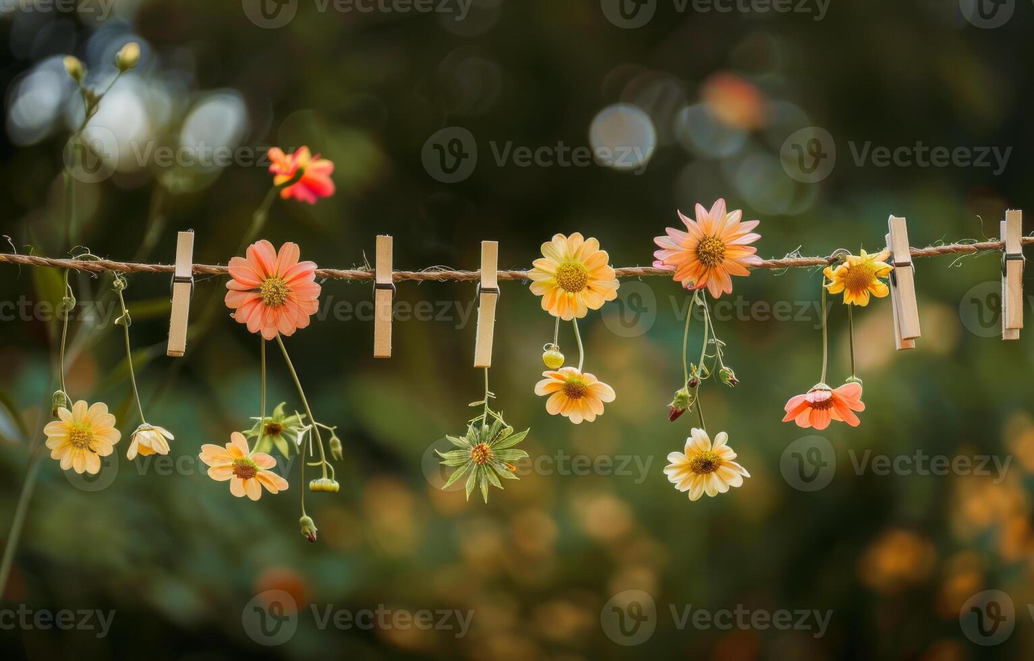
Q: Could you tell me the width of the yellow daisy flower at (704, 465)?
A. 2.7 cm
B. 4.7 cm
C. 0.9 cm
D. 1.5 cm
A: B. 4.7 cm
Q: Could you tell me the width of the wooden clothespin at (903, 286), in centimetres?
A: 1.3 cm
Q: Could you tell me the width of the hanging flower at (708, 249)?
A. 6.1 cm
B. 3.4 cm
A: A. 6.1 cm
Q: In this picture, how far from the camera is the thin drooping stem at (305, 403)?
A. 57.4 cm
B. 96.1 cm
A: A. 57.4 cm
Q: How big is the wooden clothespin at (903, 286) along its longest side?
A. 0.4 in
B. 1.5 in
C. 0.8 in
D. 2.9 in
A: D. 2.9 in
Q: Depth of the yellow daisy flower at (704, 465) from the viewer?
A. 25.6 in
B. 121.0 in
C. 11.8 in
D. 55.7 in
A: A. 25.6 in
